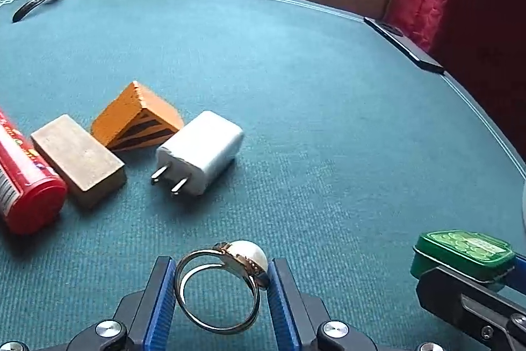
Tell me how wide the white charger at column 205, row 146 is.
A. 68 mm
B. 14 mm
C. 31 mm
C
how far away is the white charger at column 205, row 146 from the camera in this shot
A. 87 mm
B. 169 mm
B
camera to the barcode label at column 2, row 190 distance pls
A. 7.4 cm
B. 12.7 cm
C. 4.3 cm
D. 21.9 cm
B
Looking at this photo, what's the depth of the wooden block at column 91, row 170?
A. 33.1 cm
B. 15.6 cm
B
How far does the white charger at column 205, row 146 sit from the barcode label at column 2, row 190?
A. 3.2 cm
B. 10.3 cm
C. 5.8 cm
B
